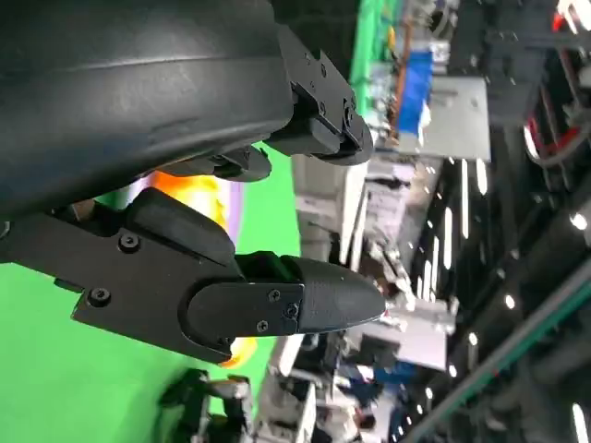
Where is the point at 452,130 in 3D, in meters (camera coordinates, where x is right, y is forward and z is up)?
(0.607, 1.450, 0.372)

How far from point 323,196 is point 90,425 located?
50.88 inches

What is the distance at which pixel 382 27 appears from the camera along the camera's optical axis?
1.047 metres

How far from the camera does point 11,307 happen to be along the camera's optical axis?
0.193m

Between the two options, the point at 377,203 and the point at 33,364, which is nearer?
the point at 33,364

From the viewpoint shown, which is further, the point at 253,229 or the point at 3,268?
the point at 253,229

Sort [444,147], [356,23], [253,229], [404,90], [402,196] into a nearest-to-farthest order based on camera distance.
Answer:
1. [253,229]
2. [356,23]
3. [404,90]
4. [444,147]
5. [402,196]

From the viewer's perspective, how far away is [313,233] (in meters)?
4.016

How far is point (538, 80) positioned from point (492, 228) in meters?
2.945

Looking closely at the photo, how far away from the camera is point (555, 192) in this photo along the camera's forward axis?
3.698 metres

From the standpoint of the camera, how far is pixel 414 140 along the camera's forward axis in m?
1.252

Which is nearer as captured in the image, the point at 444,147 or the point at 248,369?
the point at 248,369

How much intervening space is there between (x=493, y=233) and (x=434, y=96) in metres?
3.579

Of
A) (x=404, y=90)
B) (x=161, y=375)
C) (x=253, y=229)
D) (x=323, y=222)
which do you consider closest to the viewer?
(x=161, y=375)

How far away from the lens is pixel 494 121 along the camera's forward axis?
2.087 meters

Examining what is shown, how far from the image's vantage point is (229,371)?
0.536 m

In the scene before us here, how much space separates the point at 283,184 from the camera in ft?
2.232

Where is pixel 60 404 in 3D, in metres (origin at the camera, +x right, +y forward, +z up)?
(-0.157, 0.235, -0.120)

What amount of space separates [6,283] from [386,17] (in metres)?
1.188

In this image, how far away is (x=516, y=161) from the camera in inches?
164.66

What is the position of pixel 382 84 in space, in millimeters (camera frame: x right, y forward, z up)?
(230, 1013, 389)

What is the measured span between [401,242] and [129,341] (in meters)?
6.544

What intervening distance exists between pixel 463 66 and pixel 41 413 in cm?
242.6
